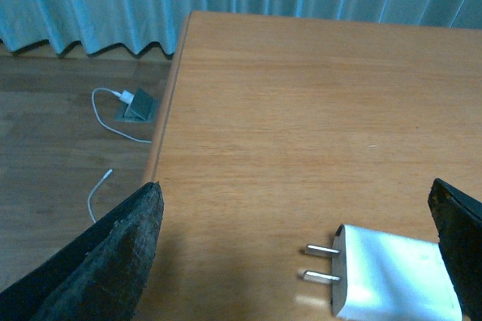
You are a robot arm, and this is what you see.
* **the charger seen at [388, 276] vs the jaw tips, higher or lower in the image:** Lower
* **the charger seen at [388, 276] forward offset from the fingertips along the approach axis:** 0.012 m
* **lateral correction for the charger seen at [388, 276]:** Right
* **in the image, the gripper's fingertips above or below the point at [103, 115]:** Below
